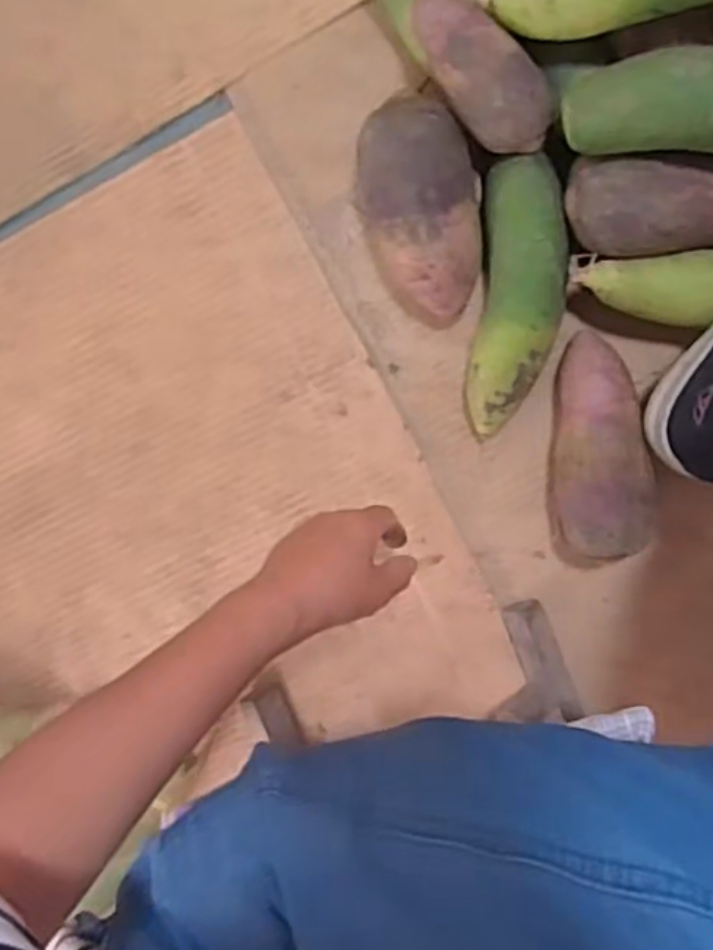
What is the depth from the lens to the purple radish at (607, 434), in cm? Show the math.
Edges: (592, 331), (591, 568)
True size across the view: about 17.1 cm
Size in pixels = sqrt((592 - 591)^2 + (568 - 331)^2) = 237 px
Focal length: about 820 px
Depth = focal length * true size / size in pixels = 820 * 17.1 / 237 = 59.2 cm
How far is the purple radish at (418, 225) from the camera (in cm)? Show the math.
Edges: (412, 92), (436, 328)
True size across the view: about 16.7 cm
Size in pixels = sqrt((436 - 412)^2 + (328 - 92)^2) = 237 px
Depth = focal length * true size / size in pixels = 820 * 16.7 / 237 = 57.8 cm
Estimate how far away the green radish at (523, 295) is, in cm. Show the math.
Edges: (529, 154), (500, 429)
True size across the view: about 19.8 cm
Size in pixels = sqrt((529 - 500)^2 + (429 - 154)^2) = 277 px
Depth = focal length * true size / size in pixels = 820 * 19.8 / 277 = 58.6 cm
